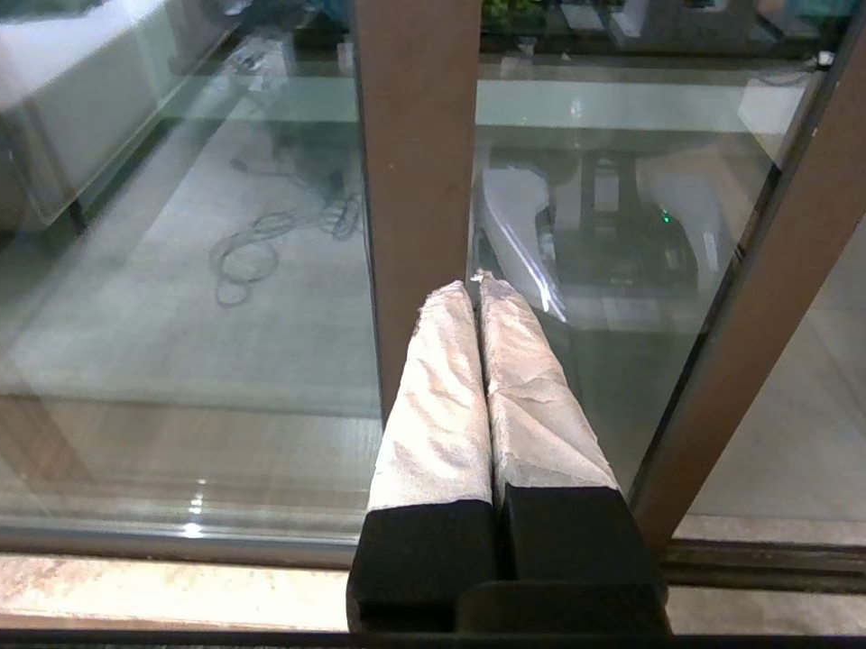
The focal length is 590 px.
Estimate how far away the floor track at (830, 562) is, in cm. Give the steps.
True size ~ 8.6 cm
Opposite edges: (829, 592), (831, 546)
Size in pixels = sqrt((831 - 829)**2 + (592 - 546)**2) = 46 px
Depth = focal length * true size / size in pixels = 590 * 8.6 / 46 = 110.3 cm
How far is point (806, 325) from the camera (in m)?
0.628
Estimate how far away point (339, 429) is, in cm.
75.0
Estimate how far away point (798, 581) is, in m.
1.044
